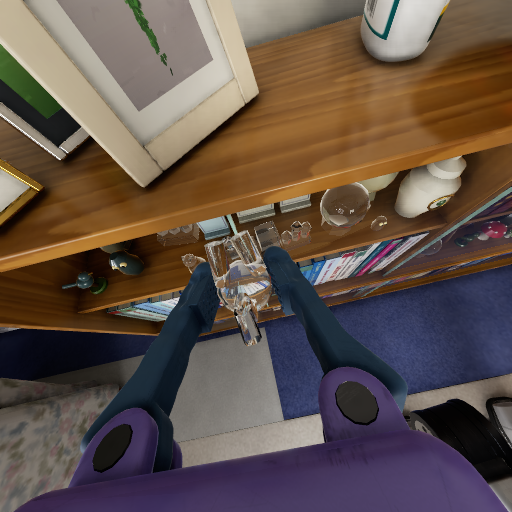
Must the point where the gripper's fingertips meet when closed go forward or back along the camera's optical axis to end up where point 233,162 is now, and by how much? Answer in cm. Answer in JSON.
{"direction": "forward", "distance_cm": 2.6}

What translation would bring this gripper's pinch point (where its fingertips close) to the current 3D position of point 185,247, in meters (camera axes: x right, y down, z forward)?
(-0.141, -0.030, 0.271)

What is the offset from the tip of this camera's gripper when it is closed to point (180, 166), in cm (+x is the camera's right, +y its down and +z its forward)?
(-5.8, -9.1, 3.4)

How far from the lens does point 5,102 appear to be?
0.16 m

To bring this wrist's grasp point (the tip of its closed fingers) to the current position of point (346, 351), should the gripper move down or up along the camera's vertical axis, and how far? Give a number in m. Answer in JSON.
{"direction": "down", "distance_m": 0.018}

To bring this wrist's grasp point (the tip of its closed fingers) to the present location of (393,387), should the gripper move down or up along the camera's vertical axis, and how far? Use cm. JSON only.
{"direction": "down", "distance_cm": 2.3}

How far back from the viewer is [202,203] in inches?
5.79

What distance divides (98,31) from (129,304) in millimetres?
447

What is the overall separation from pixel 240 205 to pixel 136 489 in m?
0.14

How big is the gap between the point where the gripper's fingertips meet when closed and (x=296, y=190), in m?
0.08

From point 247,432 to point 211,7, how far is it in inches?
40.37

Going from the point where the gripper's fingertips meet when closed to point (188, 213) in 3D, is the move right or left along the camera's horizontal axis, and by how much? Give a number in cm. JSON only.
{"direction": "left", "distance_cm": 4.4}

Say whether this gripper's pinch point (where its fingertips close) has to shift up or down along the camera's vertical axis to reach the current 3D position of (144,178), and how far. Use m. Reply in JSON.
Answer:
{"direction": "up", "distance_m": 0.075}

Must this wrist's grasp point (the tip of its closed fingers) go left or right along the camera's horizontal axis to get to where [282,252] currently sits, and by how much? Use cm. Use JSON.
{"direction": "right", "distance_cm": 2.6}

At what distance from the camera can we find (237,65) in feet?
0.55

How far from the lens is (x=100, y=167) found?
0.602 feet

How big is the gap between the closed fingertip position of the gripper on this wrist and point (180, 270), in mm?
288

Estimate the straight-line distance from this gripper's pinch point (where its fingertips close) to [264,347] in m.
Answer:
0.80

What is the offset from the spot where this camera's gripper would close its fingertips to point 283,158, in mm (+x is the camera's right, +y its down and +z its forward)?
(31, -92, 20)

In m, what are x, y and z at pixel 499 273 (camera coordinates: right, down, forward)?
(1.060, 0.076, 0.829)
